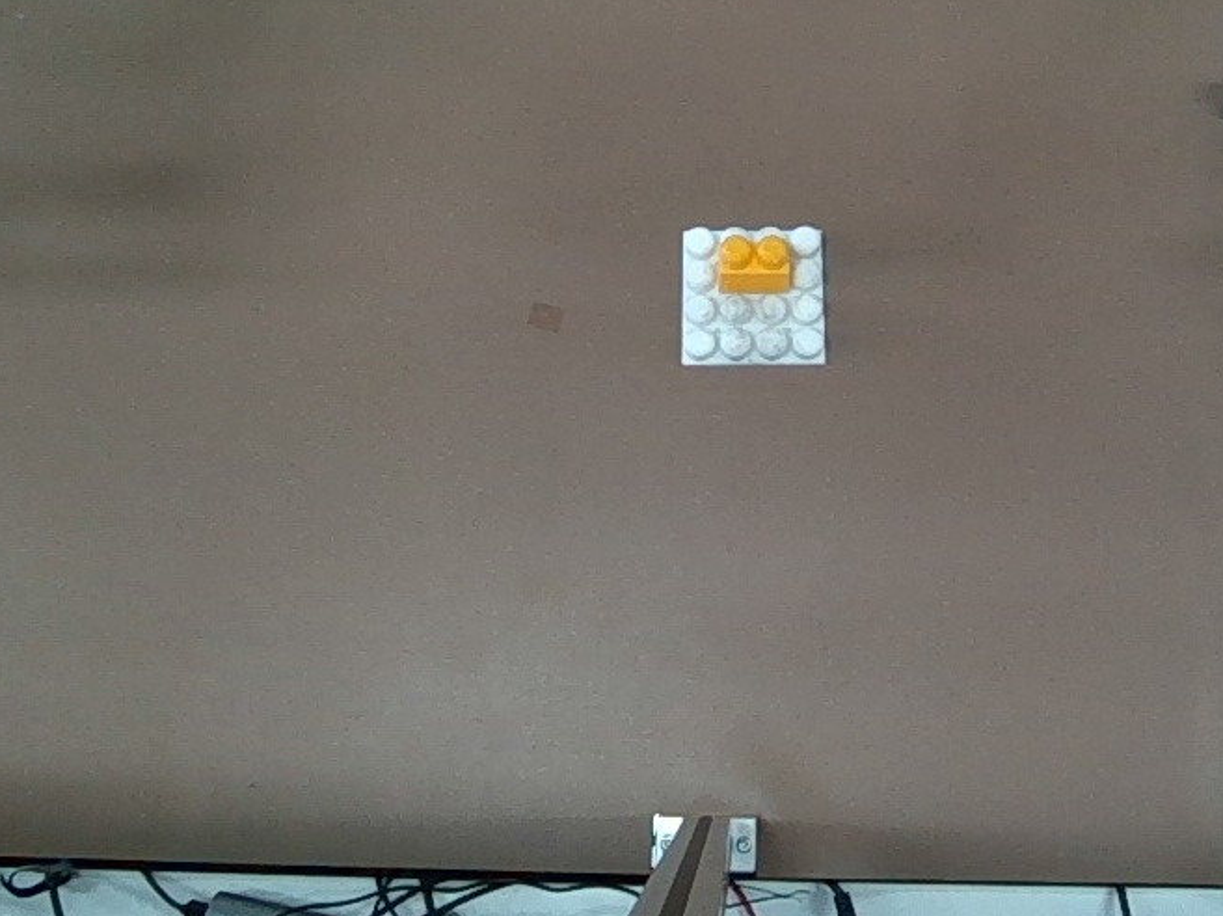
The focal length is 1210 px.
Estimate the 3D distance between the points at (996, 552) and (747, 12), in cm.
57.1
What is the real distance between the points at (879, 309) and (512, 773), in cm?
50.5
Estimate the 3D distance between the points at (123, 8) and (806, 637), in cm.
90.5
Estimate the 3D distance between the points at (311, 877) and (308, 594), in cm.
22.0
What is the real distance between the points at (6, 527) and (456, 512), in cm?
38.9
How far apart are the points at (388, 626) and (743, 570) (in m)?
0.302
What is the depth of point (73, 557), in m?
1.037
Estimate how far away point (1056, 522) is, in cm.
105.0
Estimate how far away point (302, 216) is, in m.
1.143
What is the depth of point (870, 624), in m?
1.021
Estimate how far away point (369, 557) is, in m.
1.040
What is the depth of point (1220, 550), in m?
1.038
